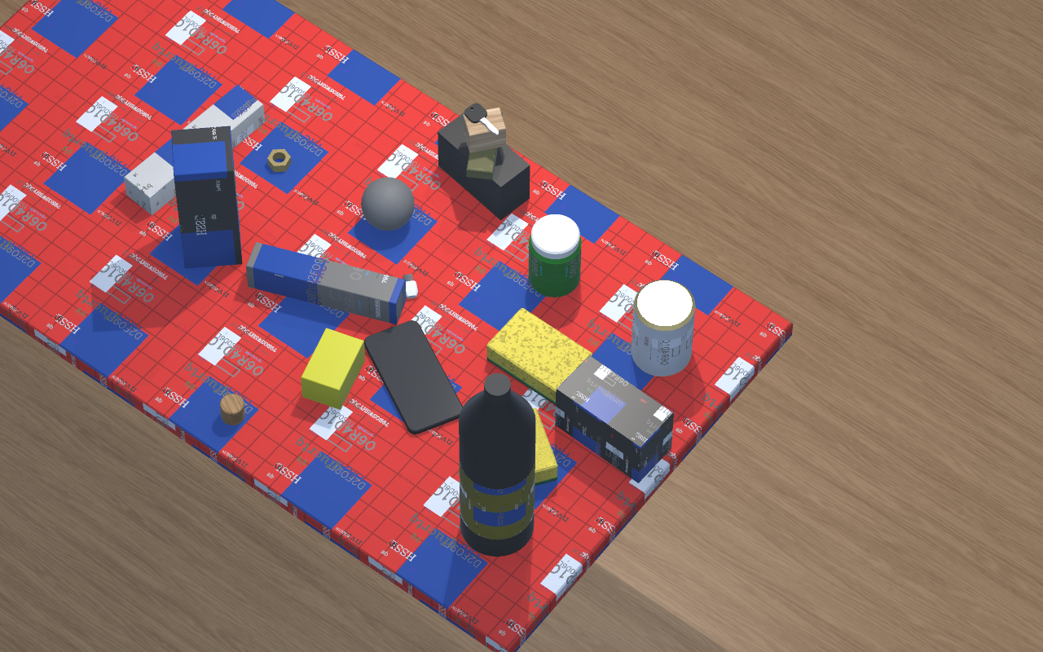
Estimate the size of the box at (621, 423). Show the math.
Real size ≈ 15.2 cm
Endpoints: (562, 382), (665, 454)
Size in pixels = √((665 - 562)² + (454 - 382)²) = 126 px
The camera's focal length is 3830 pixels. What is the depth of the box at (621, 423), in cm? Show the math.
Depth = focal length × real size / size in pixels = 3830 × 15.2 / 126 = 462.0 cm
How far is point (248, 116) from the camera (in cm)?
484.5
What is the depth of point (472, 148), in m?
4.748
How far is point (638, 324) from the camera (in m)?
4.613
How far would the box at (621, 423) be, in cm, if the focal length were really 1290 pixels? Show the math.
Depth = focal length × real size / size in pixels = 1290 × 15.2 / 126 = 155.6 cm
